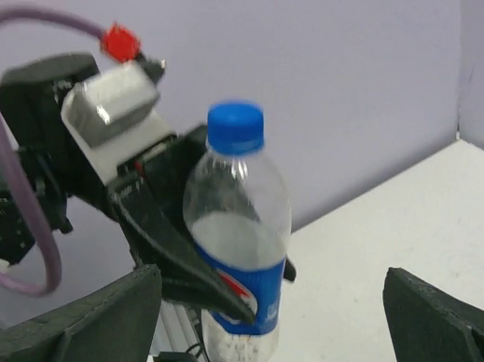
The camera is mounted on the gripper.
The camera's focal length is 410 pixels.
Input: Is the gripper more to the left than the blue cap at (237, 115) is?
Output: Nope
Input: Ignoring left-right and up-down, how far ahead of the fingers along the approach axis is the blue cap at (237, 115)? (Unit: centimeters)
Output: Around 9.5 centimetres forward.
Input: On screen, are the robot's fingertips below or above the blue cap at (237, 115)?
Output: The robot's fingertips appear below the blue cap at (237, 115) in the 2D image.
